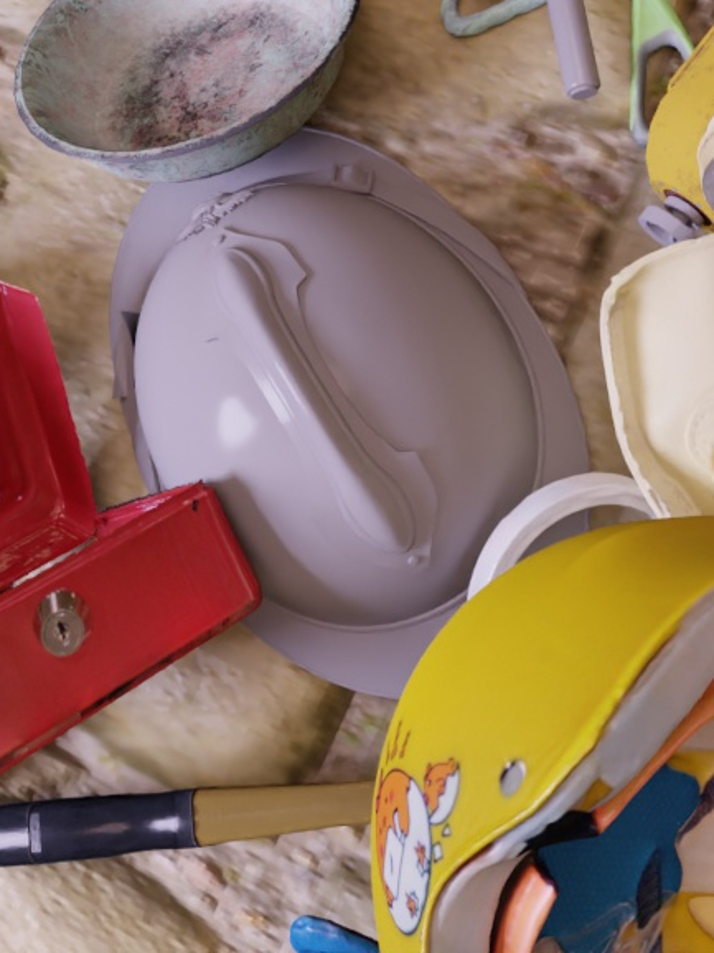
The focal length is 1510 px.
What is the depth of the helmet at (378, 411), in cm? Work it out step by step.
Opposite edges: (148, 187), (455, 613)
True span ~ 20.8 cm
Apparent span = sqrt((455 - 148)**2 + (613 - 187)**2) = 525 px
Depth = focal length * true span / apparent span = 1510 * 20.8 / 525 = 59.8 cm
